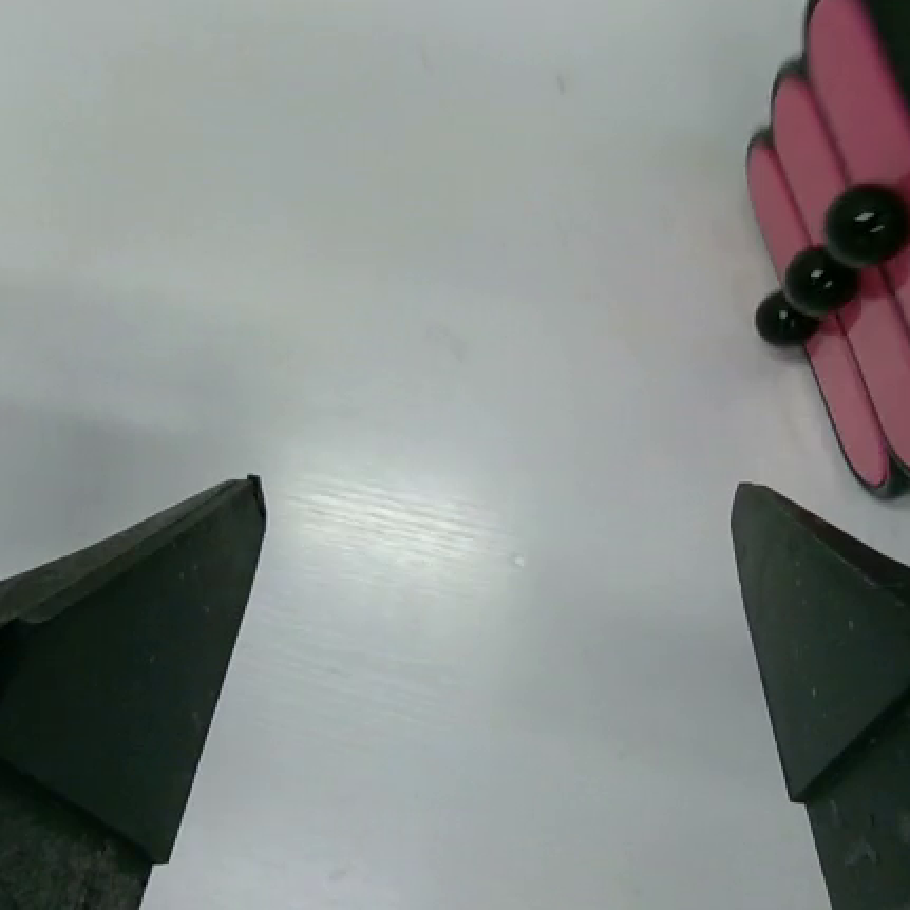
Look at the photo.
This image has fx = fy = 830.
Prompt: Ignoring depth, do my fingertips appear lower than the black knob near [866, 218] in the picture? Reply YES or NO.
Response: YES.

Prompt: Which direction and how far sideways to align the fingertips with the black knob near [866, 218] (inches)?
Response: 5.1 in right.

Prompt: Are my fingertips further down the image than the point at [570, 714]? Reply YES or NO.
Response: NO.

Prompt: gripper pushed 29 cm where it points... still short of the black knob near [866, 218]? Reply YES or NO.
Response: NO.

